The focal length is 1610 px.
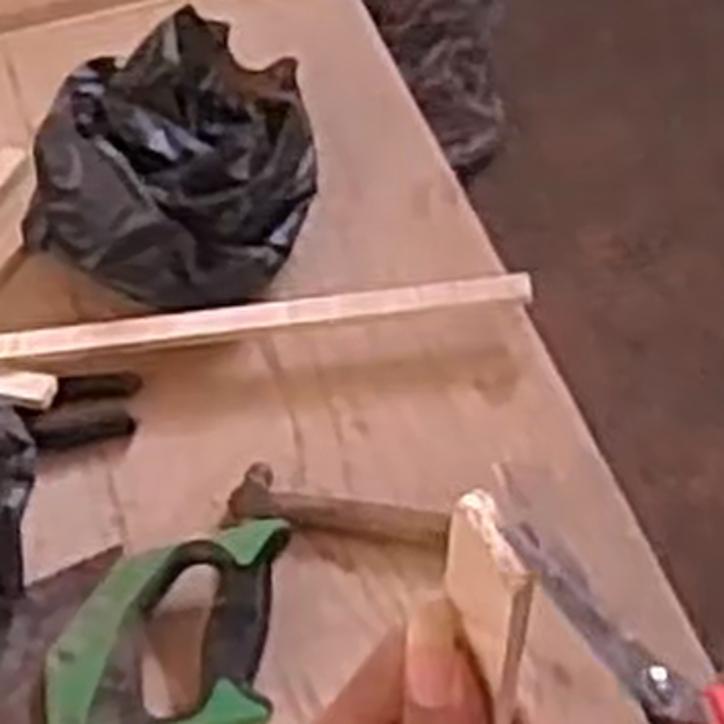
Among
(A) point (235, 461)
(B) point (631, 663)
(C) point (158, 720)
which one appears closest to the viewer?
(B) point (631, 663)

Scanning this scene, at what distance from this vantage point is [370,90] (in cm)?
117.9

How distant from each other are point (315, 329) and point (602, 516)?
23.4cm

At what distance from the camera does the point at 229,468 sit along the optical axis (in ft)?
3.369

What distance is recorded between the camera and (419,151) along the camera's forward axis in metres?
1.127

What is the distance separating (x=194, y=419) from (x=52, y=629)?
0.168m

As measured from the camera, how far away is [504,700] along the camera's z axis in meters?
0.422

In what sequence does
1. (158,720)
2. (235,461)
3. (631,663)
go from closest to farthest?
1. (631,663)
2. (158,720)
3. (235,461)

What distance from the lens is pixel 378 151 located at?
113.9cm

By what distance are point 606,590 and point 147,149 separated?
1.316 ft

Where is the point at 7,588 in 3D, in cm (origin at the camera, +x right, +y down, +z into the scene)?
(-20.4, 12.9, 95.1)

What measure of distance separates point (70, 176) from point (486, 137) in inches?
37.71

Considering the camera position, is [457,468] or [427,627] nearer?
[427,627]

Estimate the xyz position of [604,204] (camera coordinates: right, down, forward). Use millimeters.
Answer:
(336, -217, 2215)

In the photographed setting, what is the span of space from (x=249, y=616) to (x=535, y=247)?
4.222 feet

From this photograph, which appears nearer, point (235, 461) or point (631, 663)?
point (631, 663)

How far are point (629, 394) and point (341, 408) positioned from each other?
3.260 feet

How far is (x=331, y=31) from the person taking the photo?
1223 millimetres

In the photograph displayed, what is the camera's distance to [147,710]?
36.76 inches

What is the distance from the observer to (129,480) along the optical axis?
3.390 ft

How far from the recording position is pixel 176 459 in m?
1.035

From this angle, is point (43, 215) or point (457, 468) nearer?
point (457, 468)

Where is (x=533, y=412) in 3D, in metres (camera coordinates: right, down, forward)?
(0.107, 0.031, 1.016)
